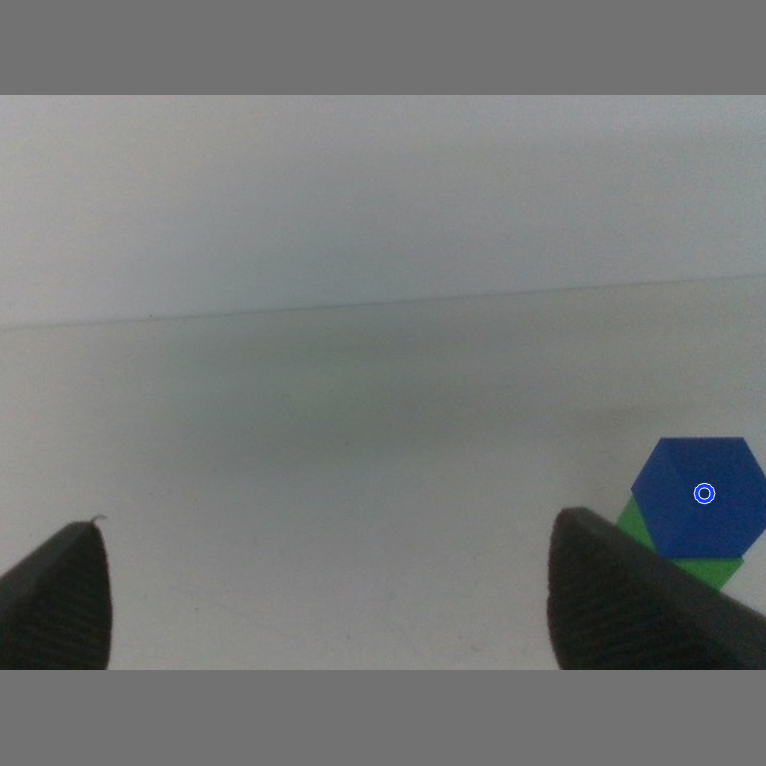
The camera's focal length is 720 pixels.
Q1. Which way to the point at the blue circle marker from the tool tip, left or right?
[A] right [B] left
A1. A

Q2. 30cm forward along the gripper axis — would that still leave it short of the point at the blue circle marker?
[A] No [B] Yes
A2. A

